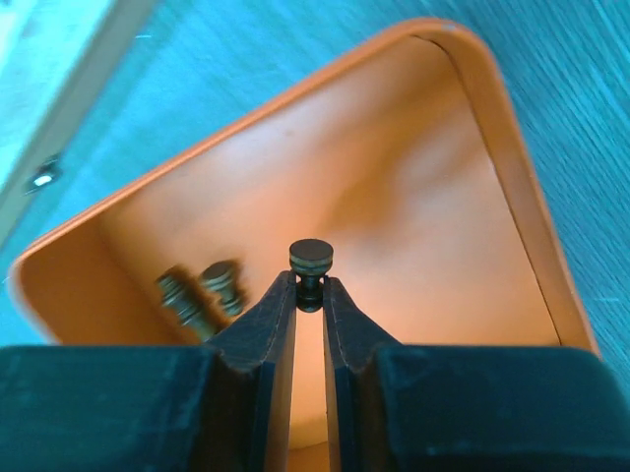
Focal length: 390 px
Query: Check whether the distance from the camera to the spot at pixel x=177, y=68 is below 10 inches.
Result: yep
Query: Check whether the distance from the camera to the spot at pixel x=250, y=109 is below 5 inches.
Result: nope
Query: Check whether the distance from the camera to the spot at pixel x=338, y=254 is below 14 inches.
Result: yep
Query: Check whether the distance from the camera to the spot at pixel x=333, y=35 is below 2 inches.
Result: nope
